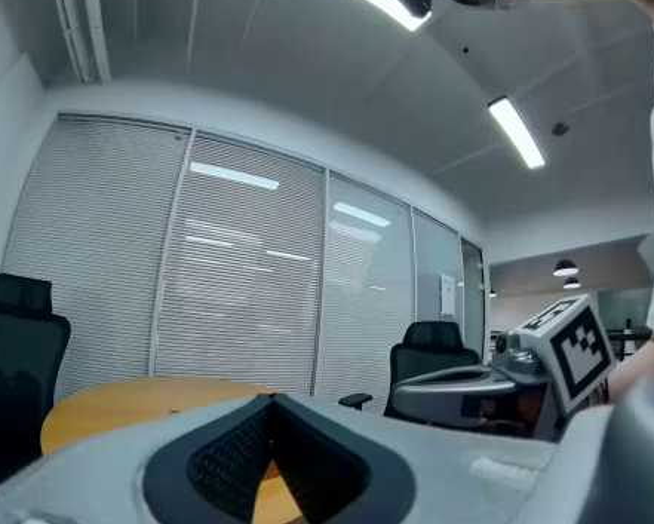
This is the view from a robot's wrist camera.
1. What is the Euclidean distance between the point at (221,272) and the table seen at (123,408)?
roughly 0.95 meters
2. Checking: how far is the point at (487,293) from the point at (439,291)?
roughly 1.57 meters
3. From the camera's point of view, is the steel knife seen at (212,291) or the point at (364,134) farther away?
not in view
4. Estimate the camera's range to the point at (358,208).
roughly 2.08 meters
